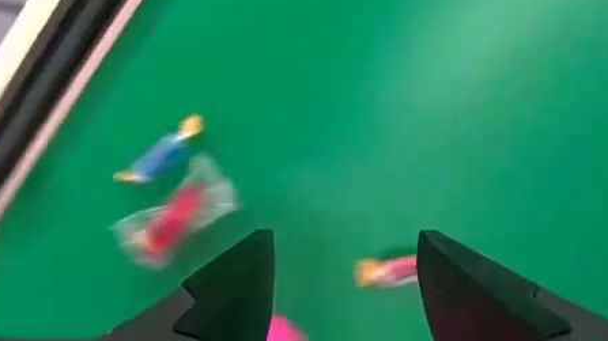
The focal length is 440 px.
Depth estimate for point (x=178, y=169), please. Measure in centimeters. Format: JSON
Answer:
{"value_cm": 26.2}
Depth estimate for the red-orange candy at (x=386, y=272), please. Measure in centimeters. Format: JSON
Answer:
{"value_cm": 26.1}
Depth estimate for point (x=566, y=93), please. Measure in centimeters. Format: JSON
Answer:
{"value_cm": 23.9}
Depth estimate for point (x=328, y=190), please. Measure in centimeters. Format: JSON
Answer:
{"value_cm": 26.0}
